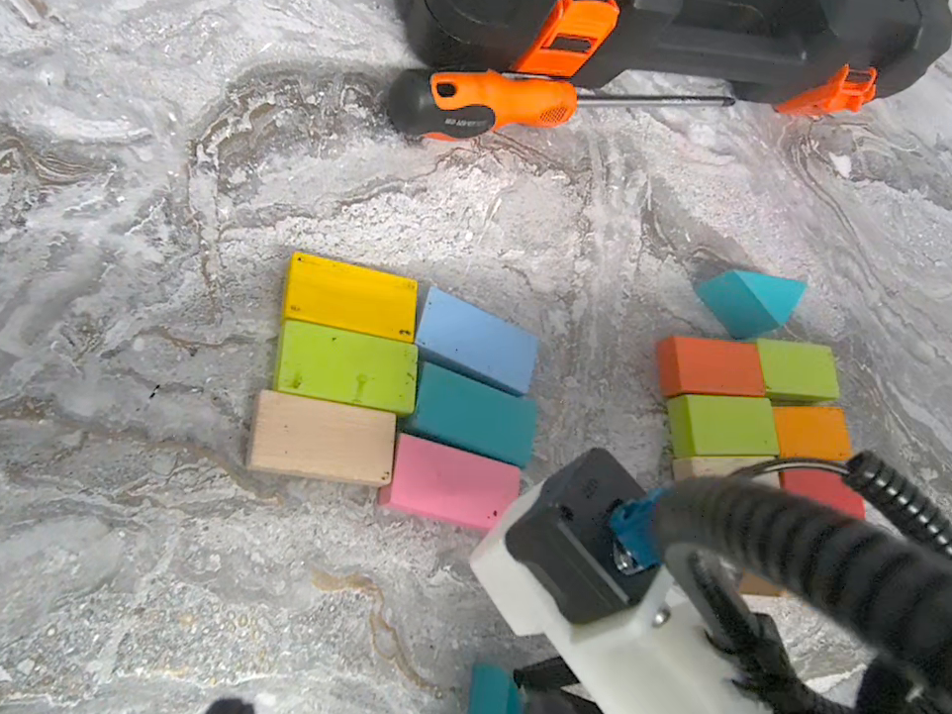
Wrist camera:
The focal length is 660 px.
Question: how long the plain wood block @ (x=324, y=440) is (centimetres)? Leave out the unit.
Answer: 5.9

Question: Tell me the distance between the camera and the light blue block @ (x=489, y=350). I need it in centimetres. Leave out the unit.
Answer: 31.1

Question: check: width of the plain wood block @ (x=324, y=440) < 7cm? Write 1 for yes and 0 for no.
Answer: 1

